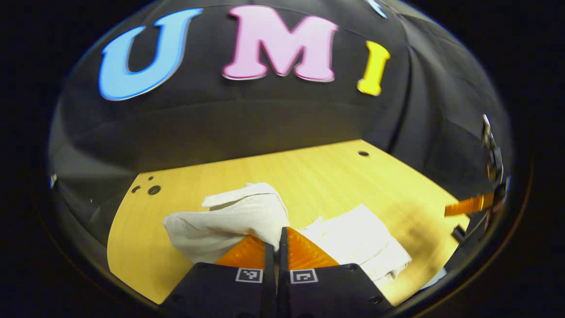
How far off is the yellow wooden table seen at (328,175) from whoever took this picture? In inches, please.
19.4
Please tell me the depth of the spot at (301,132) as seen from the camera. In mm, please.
578
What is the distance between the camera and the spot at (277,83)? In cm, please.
40.6
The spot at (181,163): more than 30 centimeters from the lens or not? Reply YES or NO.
YES
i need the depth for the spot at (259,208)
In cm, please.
13.9
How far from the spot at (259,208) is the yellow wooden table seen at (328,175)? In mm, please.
393
